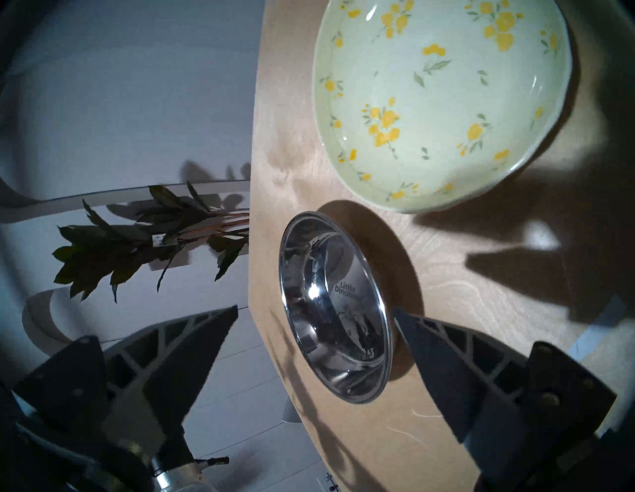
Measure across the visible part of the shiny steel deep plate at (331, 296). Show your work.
Physical size ≈ 18.7 cm
Edge pixels: (298, 215), (370, 401)
Size in the image = √((370 - 298)² + (401 - 215)²) = 199 px
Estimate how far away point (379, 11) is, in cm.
14.4
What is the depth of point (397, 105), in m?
0.160
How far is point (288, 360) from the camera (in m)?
0.481
